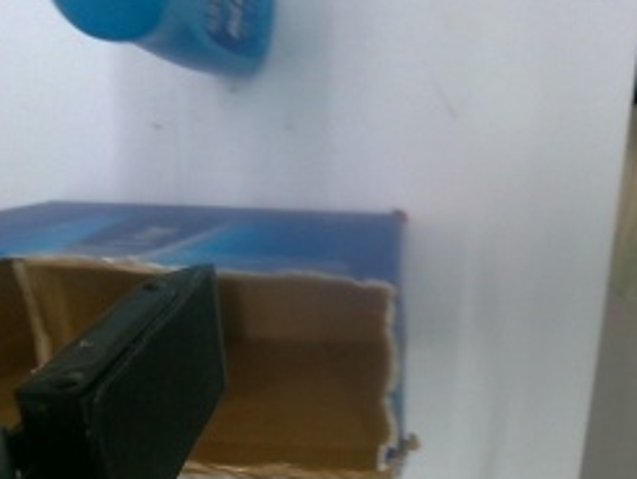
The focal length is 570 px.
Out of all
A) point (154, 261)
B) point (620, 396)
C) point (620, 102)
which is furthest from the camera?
point (620, 396)

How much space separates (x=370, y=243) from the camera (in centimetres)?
30.0

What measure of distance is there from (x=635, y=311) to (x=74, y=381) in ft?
3.66

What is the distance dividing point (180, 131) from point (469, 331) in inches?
9.56

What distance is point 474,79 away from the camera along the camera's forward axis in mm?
359

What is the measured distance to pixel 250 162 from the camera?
0.39 m

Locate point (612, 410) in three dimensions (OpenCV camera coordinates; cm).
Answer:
(57.7, 33.6, 103.4)

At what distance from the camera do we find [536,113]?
1.170ft

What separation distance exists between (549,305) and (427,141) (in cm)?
14.5

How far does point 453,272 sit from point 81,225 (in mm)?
232

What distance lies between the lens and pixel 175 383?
3.32 inches

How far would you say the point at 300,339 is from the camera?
0.41 meters

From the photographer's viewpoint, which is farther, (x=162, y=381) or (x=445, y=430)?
(x=445, y=430)

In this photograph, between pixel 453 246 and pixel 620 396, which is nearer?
pixel 453 246

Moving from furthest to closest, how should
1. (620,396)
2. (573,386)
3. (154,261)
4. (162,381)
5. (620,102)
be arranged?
(620,396)
(573,386)
(620,102)
(154,261)
(162,381)

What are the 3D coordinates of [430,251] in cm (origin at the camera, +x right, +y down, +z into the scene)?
(7.8, 0.8, 38.7)

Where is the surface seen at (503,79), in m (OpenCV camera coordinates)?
(0.120, -0.104, 0.356)

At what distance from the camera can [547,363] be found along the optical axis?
15.41 inches

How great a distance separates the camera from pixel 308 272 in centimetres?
23.0

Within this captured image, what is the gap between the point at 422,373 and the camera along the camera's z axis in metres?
0.41

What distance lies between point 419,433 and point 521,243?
16.3cm

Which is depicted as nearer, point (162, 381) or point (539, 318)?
point (162, 381)

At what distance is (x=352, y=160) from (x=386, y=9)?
9.8cm
